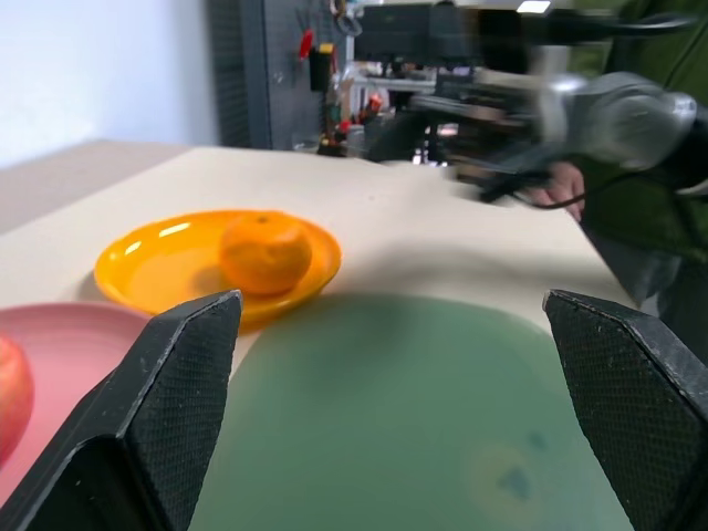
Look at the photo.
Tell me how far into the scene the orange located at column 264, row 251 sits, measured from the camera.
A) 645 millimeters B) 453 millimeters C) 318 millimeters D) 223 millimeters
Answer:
C) 318 millimeters
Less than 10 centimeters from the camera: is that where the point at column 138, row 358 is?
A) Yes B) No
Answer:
A) Yes
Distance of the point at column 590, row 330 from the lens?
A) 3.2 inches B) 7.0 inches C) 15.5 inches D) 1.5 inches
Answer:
A) 3.2 inches
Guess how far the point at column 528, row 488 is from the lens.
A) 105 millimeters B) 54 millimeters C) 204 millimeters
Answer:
C) 204 millimeters
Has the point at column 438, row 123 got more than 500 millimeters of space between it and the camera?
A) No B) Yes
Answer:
A) No
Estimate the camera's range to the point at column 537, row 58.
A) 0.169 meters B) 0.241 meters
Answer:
B) 0.241 meters
